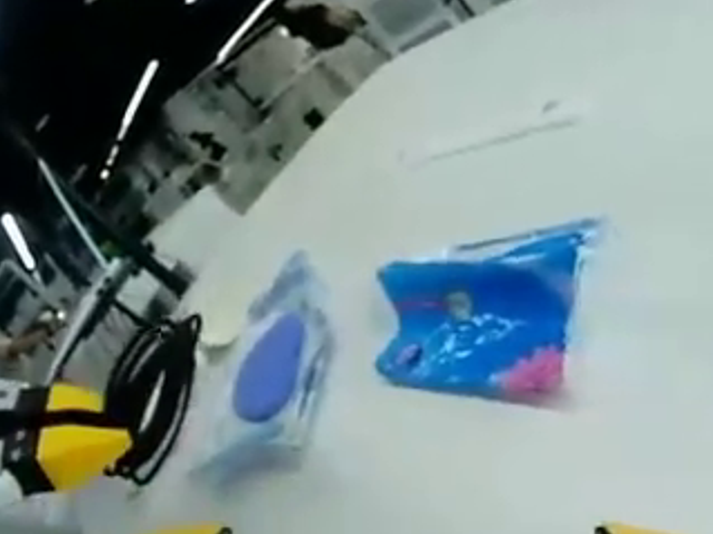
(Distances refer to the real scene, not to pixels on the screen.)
Question: how far is it pixel (244, 68) to pixel (682, 18)
Tell me briefly.
Answer: Roughly 494.7 cm in a straight line.

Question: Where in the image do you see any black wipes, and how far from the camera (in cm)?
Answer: This photo doesn't show any black wipes.

Question: Tell me by how much pixel (376, 68) is farther from the camera than the wipes at (269, 369). Answer in a sentence.
Answer: My estimate is 327.2 cm.

